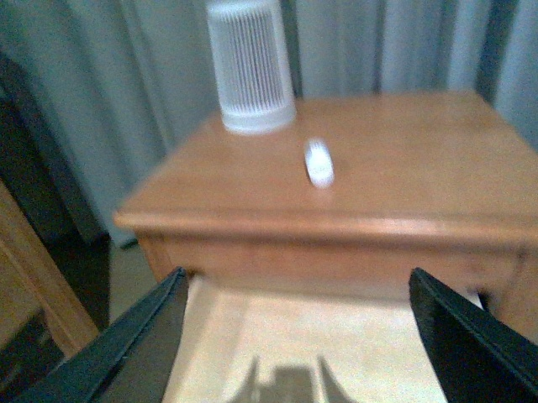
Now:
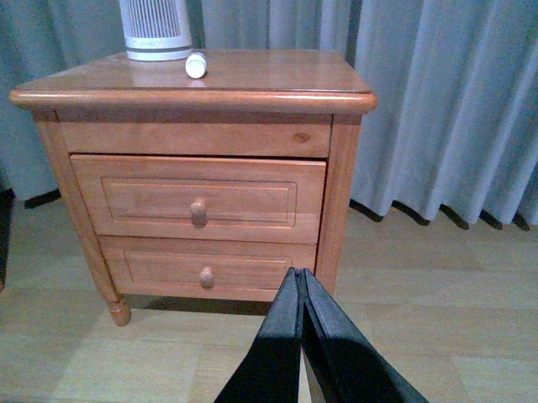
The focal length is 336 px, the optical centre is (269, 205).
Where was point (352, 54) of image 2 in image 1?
[490, 85]
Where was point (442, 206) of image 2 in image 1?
out of view
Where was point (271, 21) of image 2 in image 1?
[383, 55]
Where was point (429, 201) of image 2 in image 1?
out of view
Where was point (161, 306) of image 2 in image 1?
hidden
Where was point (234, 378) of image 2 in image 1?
on the gripper
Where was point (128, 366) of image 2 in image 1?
out of view
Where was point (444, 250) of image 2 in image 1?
out of view
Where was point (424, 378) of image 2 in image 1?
out of view
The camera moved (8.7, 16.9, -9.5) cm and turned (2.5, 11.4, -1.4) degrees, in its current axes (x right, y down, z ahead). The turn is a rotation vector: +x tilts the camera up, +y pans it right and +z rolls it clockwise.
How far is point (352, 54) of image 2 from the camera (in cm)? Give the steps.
In image 1: (490, 85)
Lens distortion: small
With the camera's turn undone = (490, 85) rotated by (-2.5, -11.4, 1.4) degrees = (404, 116)
Shift in y = 116 - 54 = 62 px
Pixels from centre = 116 - 205 = -89 px
Depth = (focal length · move down - pixels from centre · move ahead) / shift = (336 · 16.9 - (-89) · (-9.5)) / 62 = (5678.4 - 845.5) / 62 = 4832.9 / 62 = 77.9 cm
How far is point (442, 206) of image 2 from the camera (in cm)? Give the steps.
In image 1: out of view, so can't triangulate
Estimated depth ≈ 109.4 cm
